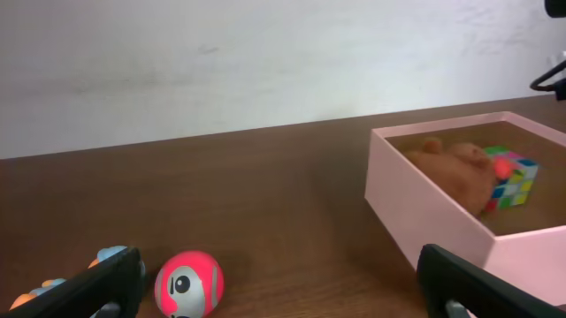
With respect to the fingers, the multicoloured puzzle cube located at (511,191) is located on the right.
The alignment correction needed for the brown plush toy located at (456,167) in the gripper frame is 18 centimetres right and 7 centimetres down.
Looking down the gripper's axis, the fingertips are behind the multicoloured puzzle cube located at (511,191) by 22 centimetres.
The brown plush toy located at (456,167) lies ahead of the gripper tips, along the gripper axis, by 19 centimetres.
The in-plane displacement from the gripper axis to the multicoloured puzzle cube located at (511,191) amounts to 27 centimetres right and 11 centimetres down.
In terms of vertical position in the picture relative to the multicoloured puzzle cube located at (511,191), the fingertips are further down.
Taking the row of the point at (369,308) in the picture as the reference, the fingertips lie above it.
